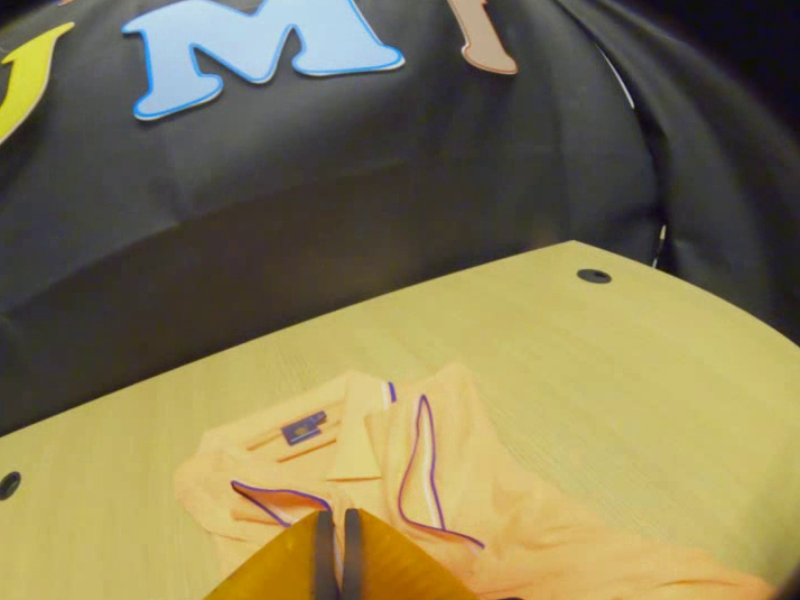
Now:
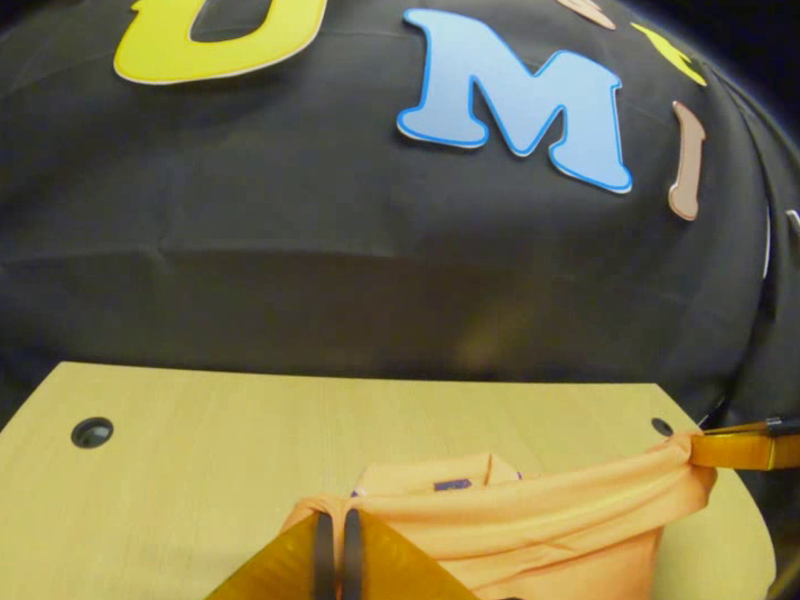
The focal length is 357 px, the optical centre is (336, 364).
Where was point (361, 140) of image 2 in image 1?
[113, 143]
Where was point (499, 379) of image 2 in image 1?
[374, 301]
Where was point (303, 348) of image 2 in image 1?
[150, 346]
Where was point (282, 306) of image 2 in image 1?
[111, 315]
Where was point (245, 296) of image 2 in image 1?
[79, 319]
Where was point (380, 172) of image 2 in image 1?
[133, 160]
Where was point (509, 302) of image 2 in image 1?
[327, 216]
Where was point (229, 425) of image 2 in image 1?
[101, 440]
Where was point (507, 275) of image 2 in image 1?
[307, 191]
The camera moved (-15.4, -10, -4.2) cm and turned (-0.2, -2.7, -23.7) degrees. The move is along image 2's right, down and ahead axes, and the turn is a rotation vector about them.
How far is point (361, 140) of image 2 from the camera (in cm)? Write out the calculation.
In image 1: (113, 143)
Lens distortion: too large to triangulate
Estimated depth ≈ 35.2 cm
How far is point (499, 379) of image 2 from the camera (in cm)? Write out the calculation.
In image 1: (374, 301)
Lens distortion: too large to triangulate
Estimated depth ≈ 55.5 cm
